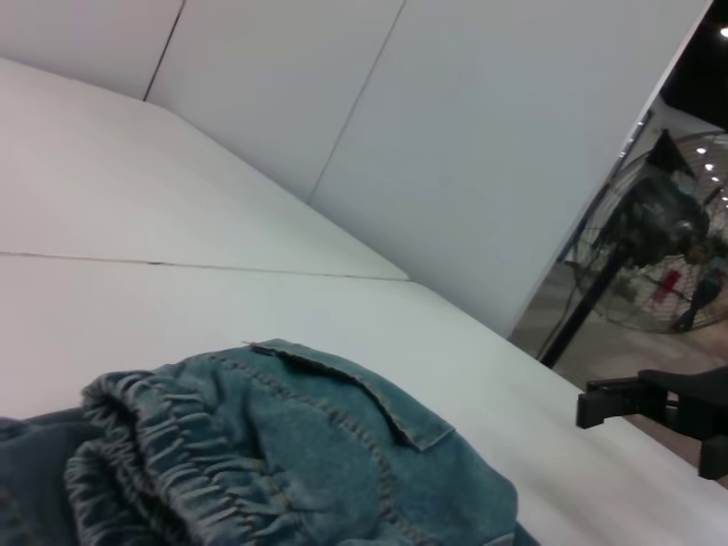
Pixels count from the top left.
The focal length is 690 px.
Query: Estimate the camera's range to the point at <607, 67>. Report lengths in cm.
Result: 89.5
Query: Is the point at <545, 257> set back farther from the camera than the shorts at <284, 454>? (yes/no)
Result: yes
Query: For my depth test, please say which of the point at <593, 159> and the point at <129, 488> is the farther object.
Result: point at <593, 159>
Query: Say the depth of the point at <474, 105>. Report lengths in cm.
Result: 98.0
